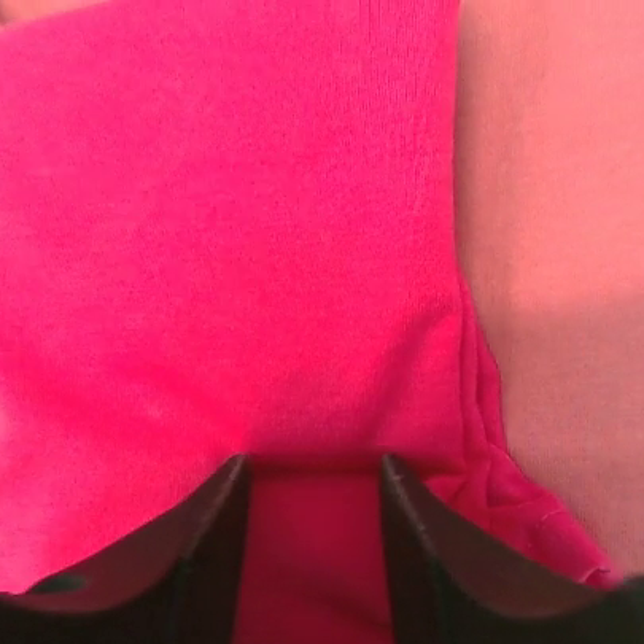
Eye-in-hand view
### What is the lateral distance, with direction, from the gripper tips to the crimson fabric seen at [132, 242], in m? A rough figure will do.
0.04 m to the left or so.

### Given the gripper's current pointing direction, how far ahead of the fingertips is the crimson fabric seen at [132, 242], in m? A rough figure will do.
0.03 m or so.

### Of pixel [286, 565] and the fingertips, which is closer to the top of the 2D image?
The fingertips are nearer the top of the 2D image than pixel [286, 565].

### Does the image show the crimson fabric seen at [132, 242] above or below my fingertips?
In the image, the crimson fabric seen at [132, 242] is above the fingertips.

